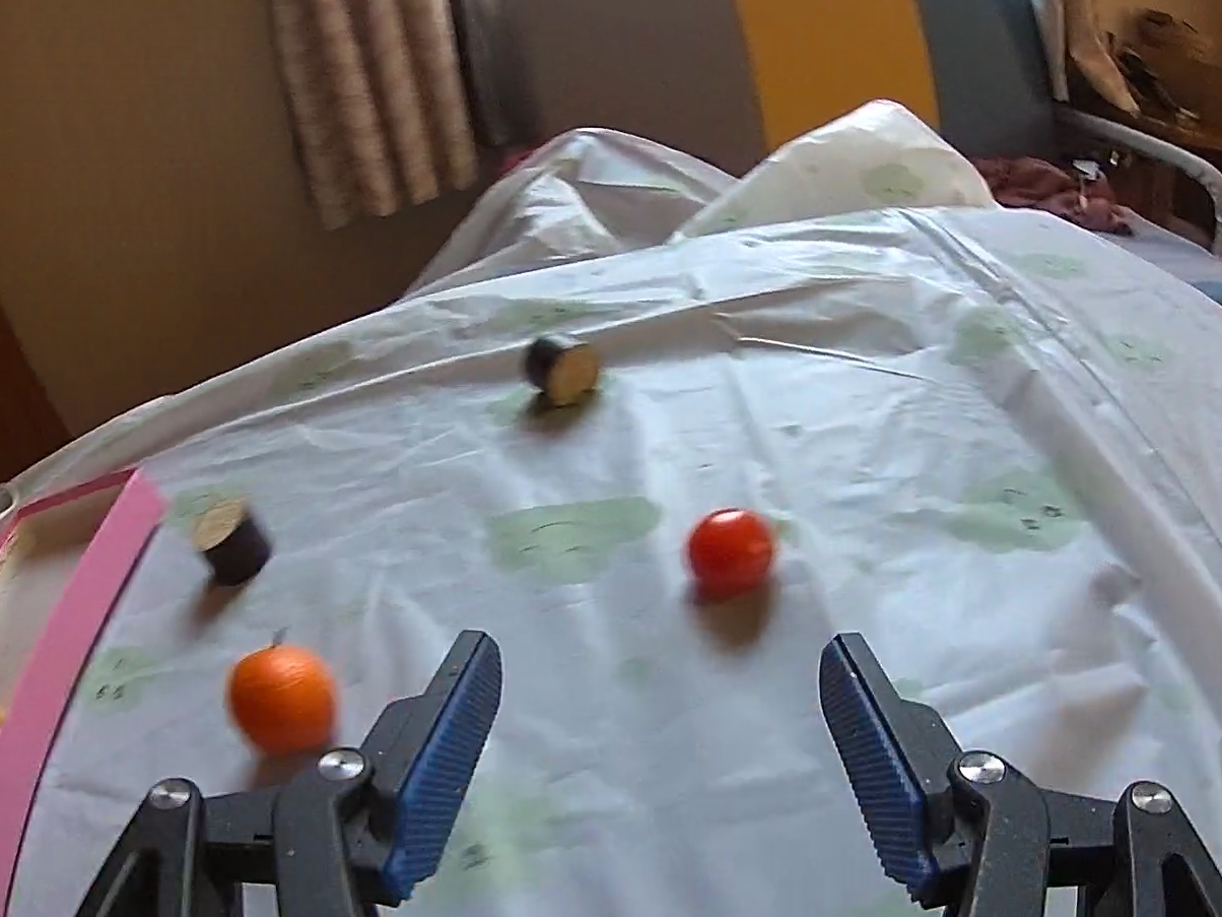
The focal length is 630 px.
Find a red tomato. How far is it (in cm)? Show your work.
Pixel: (733, 545)
Opposite edges: (688, 564), (773, 538)
Span in pixels = √((773 - 688)² + (564 - 538)²) = 89 px
Physical span ≈ 2.9 cm
Distance from the camera = focal length · physical span / span in pixels = 630 · 2.9 / 89 = 20.5 cm
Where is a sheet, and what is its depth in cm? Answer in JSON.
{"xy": [1088, 518], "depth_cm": 19.9}
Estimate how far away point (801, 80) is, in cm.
91.2
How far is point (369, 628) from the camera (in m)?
0.215
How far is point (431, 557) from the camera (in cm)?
24.0
